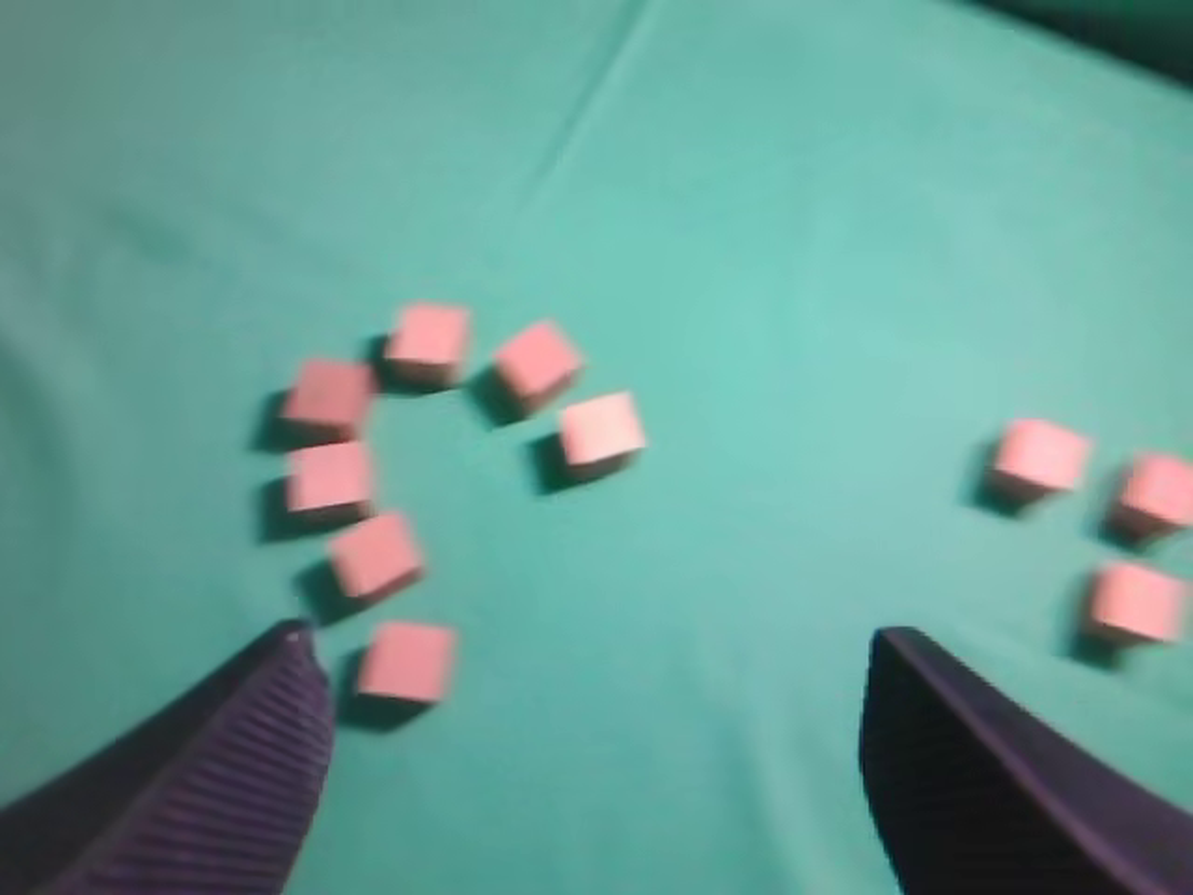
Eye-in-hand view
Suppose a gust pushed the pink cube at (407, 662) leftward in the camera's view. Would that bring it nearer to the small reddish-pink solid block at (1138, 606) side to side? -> no
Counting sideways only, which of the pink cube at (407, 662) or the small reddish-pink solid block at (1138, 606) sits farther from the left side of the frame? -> the small reddish-pink solid block
